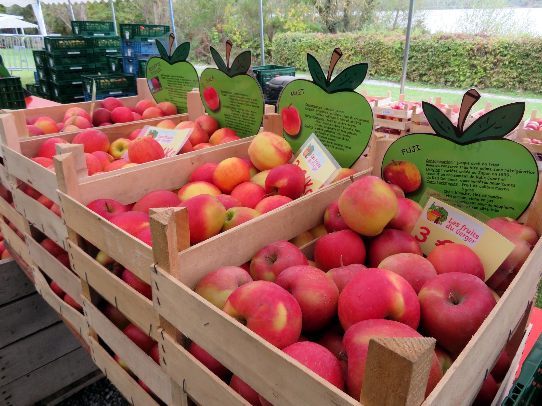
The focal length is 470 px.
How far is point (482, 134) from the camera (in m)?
0.768
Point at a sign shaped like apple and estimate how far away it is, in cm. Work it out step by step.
Location: (467, 160)
Edge pixels: (387, 150), (537, 169)
Span in pixels = √((537 - 387)² + (169 - 150)²) = 151 px
Physical span ≈ 25.4 cm
Depth = focal length × physical span / span in pixels = 470 × 25.4 / 151 = 79.1 cm
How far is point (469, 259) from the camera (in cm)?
69.3
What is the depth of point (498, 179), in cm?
77.5
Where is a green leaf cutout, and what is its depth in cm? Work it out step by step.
Location: (494, 122)
Edge pixels: (461, 139), (525, 108)
Span in pixels = √((525 - 461)² + (139 - 108)²) = 71 px
Physical span ≈ 11.4 cm
Depth = focal length × physical span / span in pixels = 470 × 11.4 / 71 = 75.5 cm
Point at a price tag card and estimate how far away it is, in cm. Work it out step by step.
Location: (460, 232)
Edge pixels: (422, 213), (508, 255)
Span in pixels = √((508 - 422)² + (255 - 213)²) = 96 px
Physical span ≈ 15.5 cm
Depth = focal length × physical span / span in pixels = 470 × 15.5 / 96 = 75.9 cm
